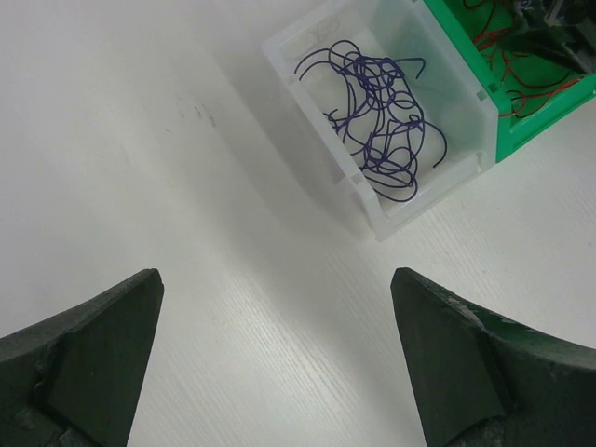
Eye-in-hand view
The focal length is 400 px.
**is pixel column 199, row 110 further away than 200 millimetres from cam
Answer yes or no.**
Yes.

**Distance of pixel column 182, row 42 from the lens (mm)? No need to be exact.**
375 millimetres.

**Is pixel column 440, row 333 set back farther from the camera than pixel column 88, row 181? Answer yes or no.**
No.

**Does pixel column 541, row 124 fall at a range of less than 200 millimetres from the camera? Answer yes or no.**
No.

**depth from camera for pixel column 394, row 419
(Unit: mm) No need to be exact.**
376 millimetres.

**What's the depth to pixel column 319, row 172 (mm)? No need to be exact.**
376 millimetres.

